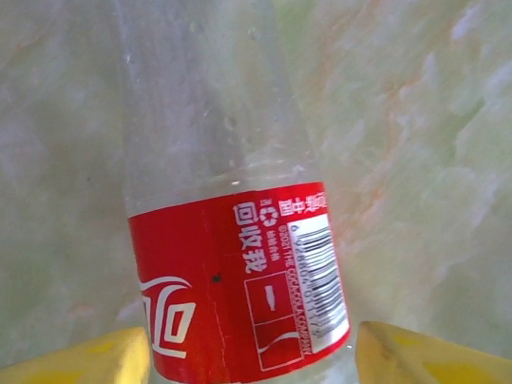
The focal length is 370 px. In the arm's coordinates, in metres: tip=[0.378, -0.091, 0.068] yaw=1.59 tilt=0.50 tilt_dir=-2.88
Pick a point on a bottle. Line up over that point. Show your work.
Bottle: pixel (248, 326)
Where the gripper would land: (252, 343)
Offset right in the picture ≈ -0.001 m
Offset up in the picture ≈ 0.005 m
Picture right, in the arm's axes = (cos(yaw), sin(yaw)) = (cos(1.59), sin(1.59)) = (-0.019, 1.000)
Picture up, in the arm's axes = (-sin(yaw), cos(yaw)) = (-1.000, -0.019)
Move = offset right · picture right + offset up · picture up = -0.001 · (-0.019, 1.000) + 0.005 · (-1.000, -0.019) = (-0.005, -0.001) m
Target = tip + move = (0.378, -0.091) + (-0.005, -0.001) = (0.373, -0.092) m
Distance to move = √((-0.005)² + (-0.001)²) = 0.005 m
Lined up before moving (within 0.02 m)? 0.005 < 0.02, so yes
